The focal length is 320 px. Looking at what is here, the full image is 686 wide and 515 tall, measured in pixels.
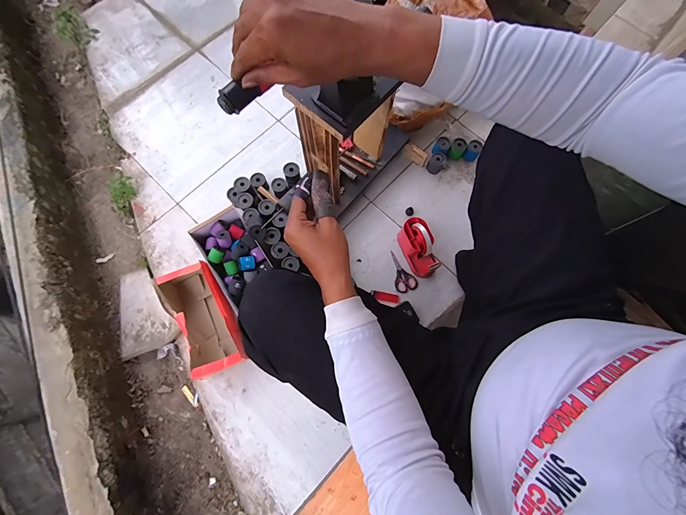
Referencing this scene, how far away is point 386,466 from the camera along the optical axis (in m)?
0.362

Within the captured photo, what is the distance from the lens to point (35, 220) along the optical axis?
0.790 m

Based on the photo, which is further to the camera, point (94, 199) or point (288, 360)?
point (94, 199)

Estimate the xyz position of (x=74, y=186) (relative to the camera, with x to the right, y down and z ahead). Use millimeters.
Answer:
(-823, -218, 974)

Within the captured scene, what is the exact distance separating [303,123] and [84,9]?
1.152 m

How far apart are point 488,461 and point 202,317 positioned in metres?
0.712

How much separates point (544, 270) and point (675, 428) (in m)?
0.345

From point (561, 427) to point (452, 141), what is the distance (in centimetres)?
82.3

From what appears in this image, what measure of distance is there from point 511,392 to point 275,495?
24.99 inches

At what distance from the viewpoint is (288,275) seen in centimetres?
51.3

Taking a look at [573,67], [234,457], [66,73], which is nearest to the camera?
[573,67]

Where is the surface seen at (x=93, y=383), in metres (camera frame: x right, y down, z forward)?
(-0.563, 0.284, 0.717)

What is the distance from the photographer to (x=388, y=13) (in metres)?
0.298

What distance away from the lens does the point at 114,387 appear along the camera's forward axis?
77.8 centimetres

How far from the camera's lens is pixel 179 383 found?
0.825 m

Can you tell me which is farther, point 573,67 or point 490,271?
point 490,271

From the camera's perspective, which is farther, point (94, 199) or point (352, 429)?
point (94, 199)

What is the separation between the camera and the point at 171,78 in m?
1.045

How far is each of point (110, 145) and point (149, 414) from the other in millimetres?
815

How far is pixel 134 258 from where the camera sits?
0.918 metres

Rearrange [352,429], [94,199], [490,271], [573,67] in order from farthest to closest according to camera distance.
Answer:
[94,199], [490,271], [352,429], [573,67]

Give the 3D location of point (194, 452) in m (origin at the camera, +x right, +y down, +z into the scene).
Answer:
(-0.369, 0.484, 0.789)

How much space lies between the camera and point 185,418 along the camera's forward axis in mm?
808
